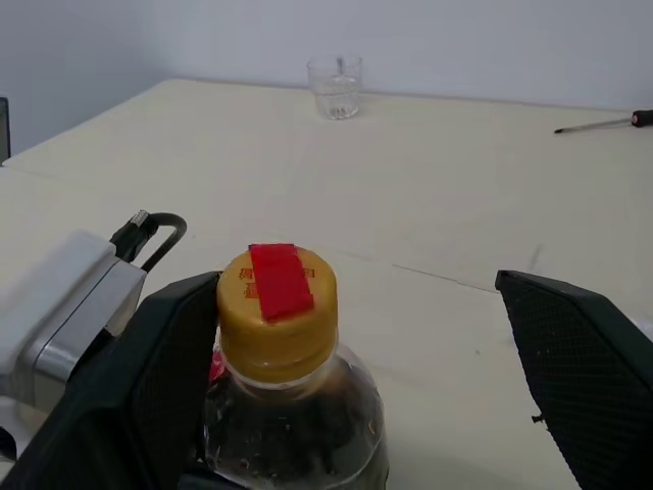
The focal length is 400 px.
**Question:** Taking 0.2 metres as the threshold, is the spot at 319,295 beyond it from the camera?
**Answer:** No.

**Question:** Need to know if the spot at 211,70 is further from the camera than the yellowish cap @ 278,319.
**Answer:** Yes.

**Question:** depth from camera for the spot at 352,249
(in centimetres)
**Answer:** ~40.8 centimetres.

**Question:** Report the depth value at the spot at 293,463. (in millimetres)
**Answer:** ~109 millimetres.

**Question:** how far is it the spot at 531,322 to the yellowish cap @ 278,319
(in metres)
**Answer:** ~0.054 metres.

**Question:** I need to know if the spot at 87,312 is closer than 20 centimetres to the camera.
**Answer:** Yes.

